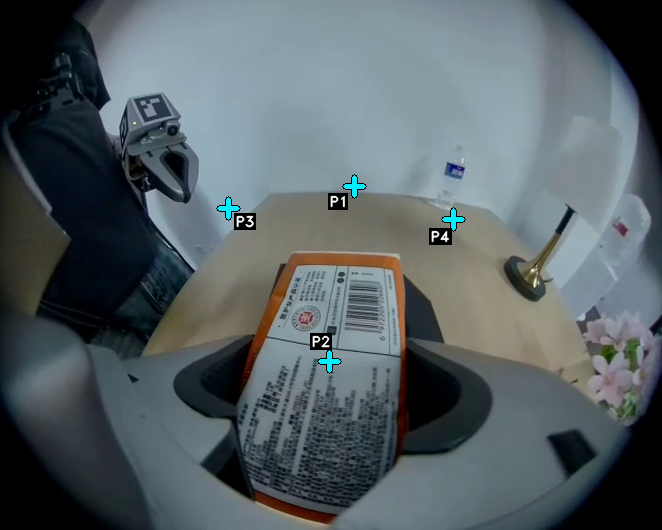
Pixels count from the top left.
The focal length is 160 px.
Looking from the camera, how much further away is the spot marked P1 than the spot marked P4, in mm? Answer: 156 mm
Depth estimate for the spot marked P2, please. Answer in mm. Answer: 59 mm
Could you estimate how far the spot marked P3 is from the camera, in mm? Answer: 697 mm
